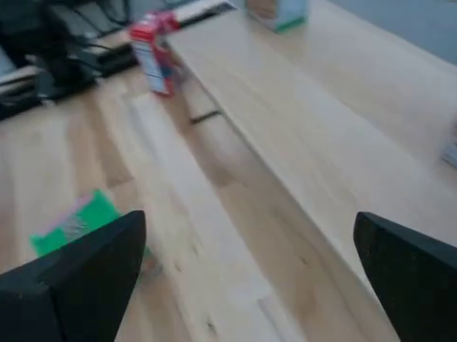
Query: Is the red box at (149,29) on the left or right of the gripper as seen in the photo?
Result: Left, that's it.
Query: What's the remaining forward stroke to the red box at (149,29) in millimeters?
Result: The red box at (149,29): 418 mm.
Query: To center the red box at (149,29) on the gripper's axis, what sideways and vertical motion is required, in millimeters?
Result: Move the gripper 126 mm left and 97 mm up.
